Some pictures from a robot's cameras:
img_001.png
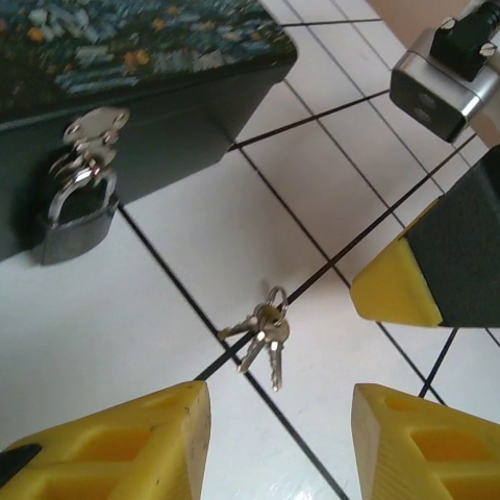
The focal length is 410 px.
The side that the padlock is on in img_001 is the left.
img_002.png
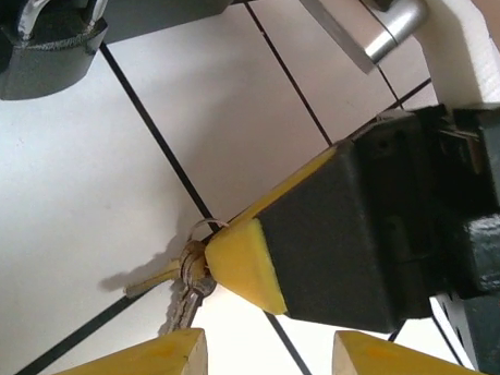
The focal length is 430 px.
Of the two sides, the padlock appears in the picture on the left.
